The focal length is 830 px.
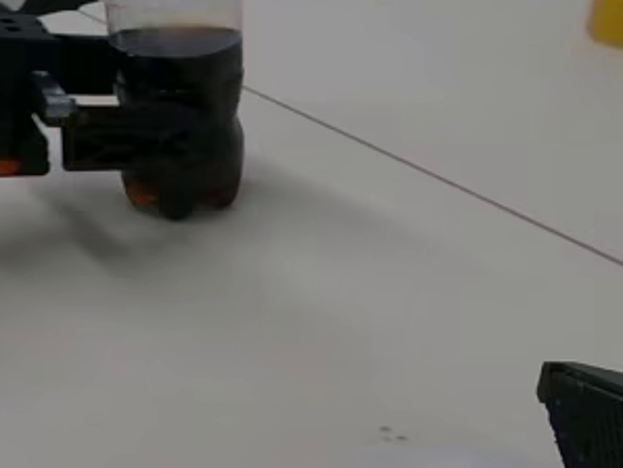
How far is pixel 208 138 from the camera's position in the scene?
380 mm

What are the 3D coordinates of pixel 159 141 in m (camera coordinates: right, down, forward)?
(-0.068, -0.041, 0.368)

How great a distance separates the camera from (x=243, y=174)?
45.3cm

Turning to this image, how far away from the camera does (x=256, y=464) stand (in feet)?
0.862

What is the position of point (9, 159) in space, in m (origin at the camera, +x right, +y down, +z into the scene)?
(-0.133, -0.033, 0.355)

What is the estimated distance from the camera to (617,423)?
0.091 metres

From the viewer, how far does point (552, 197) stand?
43.8cm

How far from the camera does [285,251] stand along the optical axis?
386mm

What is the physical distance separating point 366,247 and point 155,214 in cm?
10.6

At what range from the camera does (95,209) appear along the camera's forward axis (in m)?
0.414

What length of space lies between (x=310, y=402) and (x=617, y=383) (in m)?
0.207

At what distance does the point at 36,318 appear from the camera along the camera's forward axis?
1.080 ft

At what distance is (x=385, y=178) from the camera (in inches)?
17.91

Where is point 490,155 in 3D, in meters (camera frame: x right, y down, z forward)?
(0.097, -0.042, 0.481)
